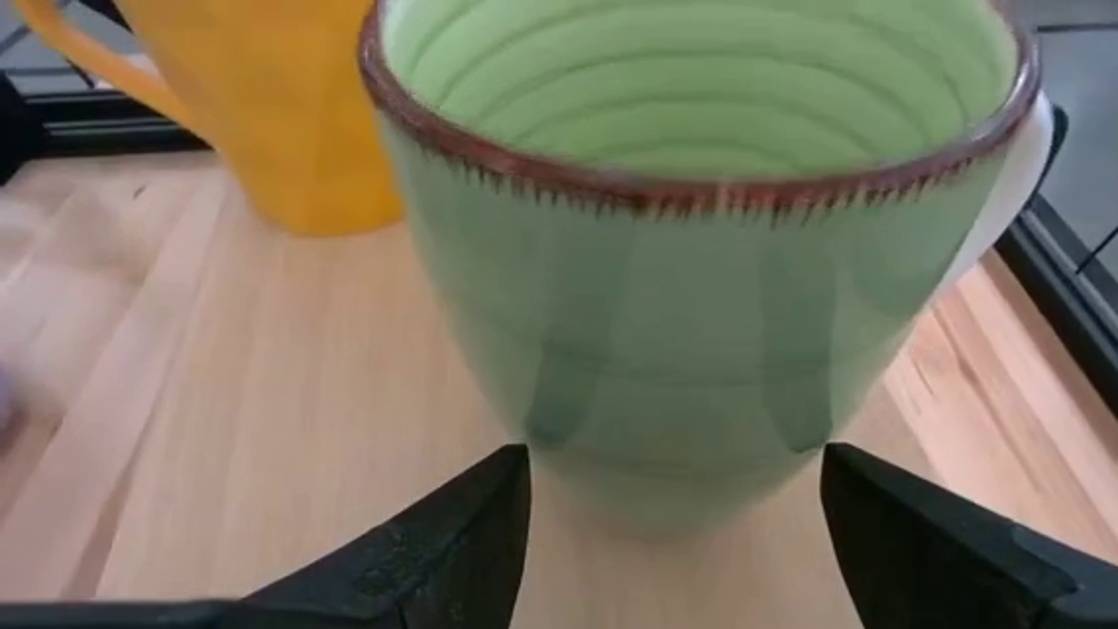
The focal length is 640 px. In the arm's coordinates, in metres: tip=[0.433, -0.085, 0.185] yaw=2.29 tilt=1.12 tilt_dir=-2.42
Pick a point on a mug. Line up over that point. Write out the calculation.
Mug: at (700, 234)
Where the gripper would land: (681, 491)
Offset right in the image ≈ -0.004 m
Offset up in the image ≈ -0.010 m (as if seen from straight overhead; perspective puts the point's pixel above the landing spot)
Image right, in the arm's axes = (cos(yaw), sin(yaw)) = (cos(2.29), sin(2.29)) = (-0.659, 0.752)
Image up, in the arm's axes = (-sin(yaw), cos(yaw)) = (-0.752, -0.659)
Move = offset right × image right + offset up × image up = -0.004 × (-0.659, 0.752) + (-0.010) × (-0.752, -0.659) = (0.010, 0.004) m
New position = tip + move = (0.433, -0.085) + (0.010, 0.004) = (0.443, -0.081) m
Distance to move = √(0.010² + 0.004²) = 0.011 m
Already lined up (within 0.02 m)? 0.011 < 0.02, so yes
